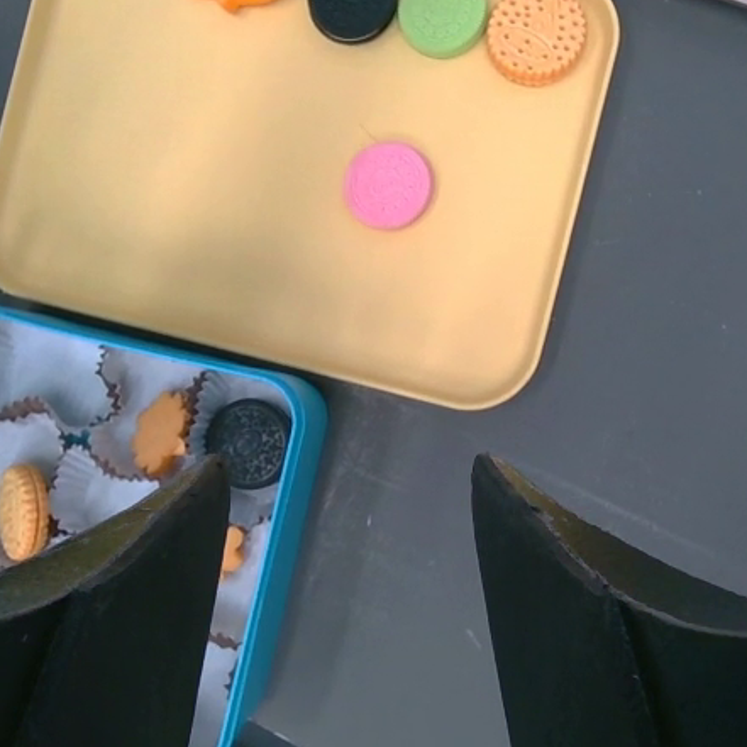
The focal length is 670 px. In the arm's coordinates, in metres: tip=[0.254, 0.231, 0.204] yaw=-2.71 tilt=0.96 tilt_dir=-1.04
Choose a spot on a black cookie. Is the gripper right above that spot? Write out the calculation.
Black cookie: at (353, 0)
Going straight down, the gripper lands at: (405, 451)
Gap right in the picture: about -0.025 m
Gap up in the picture: about 0.228 m
Picture right, in the arm's axes = (cos(yaw), sin(yaw)) = (cos(-2.71), sin(-2.71)) = (-0.908, -0.418)
Picture up, in the arm's axes = (-sin(yaw), cos(yaw)) = (0.418, -0.908)
Move = gap right * picture right + gap up * picture up = -0.025 * (-0.908, -0.418) + 0.228 * (0.418, -0.908) = (0.118, -0.197) m
Goal = tip + move = (0.254, 0.231) + (0.118, -0.197) = (0.372, 0.034) m
Distance to move = sqrt(0.118^2 + (-0.197)^2) = 0.230 m
Lined up (within 0.02 m)? 0.230 >= 0.02, so no
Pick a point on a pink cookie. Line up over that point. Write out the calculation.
Pink cookie: at (390, 180)
Going straight down, the gripper lands at: (405, 451)
Gap right in the picture: about -0.007 m
Gap up in the picture: about 0.136 m
Picture right, in the arm's axes = (cos(yaw), sin(yaw)) = (cos(-2.71), sin(-2.71)) = (-0.908, -0.418)
Picture up, in the arm's axes = (-sin(yaw), cos(yaw)) = (0.418, -0.908)
Move = gap right * picture right + gap up * picture up = -0.007 * (-0.908, -0.418) + 0.136 * (0.418, -0.908) = (0.063, -0.121) m
Goal = tip + move = (0.254, 0.231) + (0.063, -0.121) = (0.317, 0.110) m
Distance to move = sqrt(0.063^2 + (-0.121)^2) = 0.136 m
Lined up already (within 0.02 m)? 0.136 >= 0.02, so no
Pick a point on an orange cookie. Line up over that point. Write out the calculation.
Orange cookie: at (537, 31)
Going straight down, the gripper lands at: (405, 451)
Gap right in the picture: about 0.066 m
Gap up in the picture: about 0.206 m
Picture right, in the arm's axes = (cos(yaw), sin(yaw)) = (cos(-2.71), sin(-2.71)) = (-0.908, -0.418)
Picture up, in the arm's axes = (-sin(yaw), cos(yaw)) = (0.418, -0.908)
Move = gap right * picture right + gap up * picture up = 0.066 * (-0.908, -0.418) + 0.206 * (0.418, -0.908) = (0.026, -0.215) m
Goal = tip + move = (0.254, 0.231) + (0.026, -0.215) = (0.280, 0.016) m
Distance to move = sqrt(0.026^2 + (-0.215)^2) = 0.217 m
Lined up already (within 0.02 m)? 0.217 >= 0.02, so no
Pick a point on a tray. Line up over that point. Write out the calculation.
Tray: at (180, 138)
Going straight down, the gripper lands at: (405, 451)
Gap right in the picture: about -0.121 m
Gap up in the picture: about 0.167 m
Picture right, in the arm's axes = (cos(yaw), sin(yaw)) = (cos(-2.71), sin(-2.71)) = (-0.908, -0.418)
Picture up, in the arm's axes = (-sin(yaw), cos(yaw)) = (0.418, -0.908)
Move = gap right * picture right + gap up * picture up = -0.121 * (-0.908, -0.418) + 0.167 * (0.418, -0.908) = (0.180, -0.101) m
Goal = tip + move = (0.254, 0.231) + (0.180, -0.101) = (0.434, 0.130) m
Distance to move = sqrt(0.180^2 + (-0.101)^2) = 0.206 m
Lined up already (within 0.02 m)? 0.206 >= 0.02, so no
